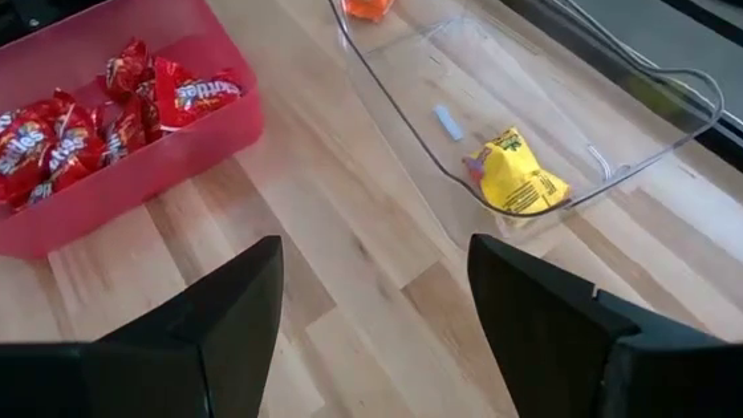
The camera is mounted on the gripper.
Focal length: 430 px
Q: Is the shiny red candy packet at [190, 97] farther right than the robot hand?
A: no
Q: Which is it in the photo: is the shiny red candy packet at [190, 97] to the left or to the right of the yellow candy packet at [523, 190]?
A: left
Q: Does the gripper overshoot the shiny red candy packet at [190, 97] with its fingertips when it advances 0.71 m in its pointing direction?
A: yes
